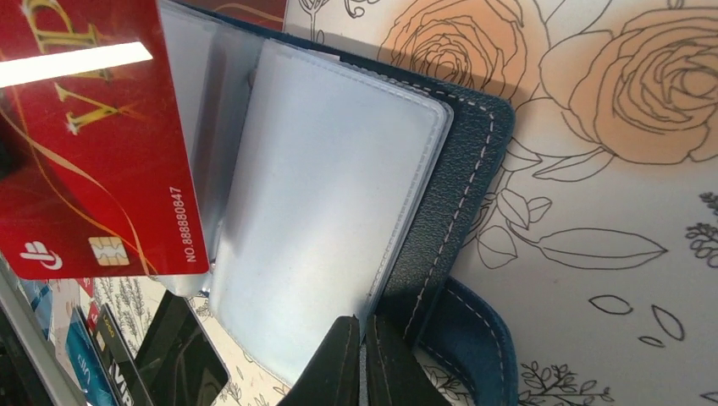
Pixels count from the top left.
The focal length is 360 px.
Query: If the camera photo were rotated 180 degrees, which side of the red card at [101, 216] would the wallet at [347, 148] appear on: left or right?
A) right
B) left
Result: B
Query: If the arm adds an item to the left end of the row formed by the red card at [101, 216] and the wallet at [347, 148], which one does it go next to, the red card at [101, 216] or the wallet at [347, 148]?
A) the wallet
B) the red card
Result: B
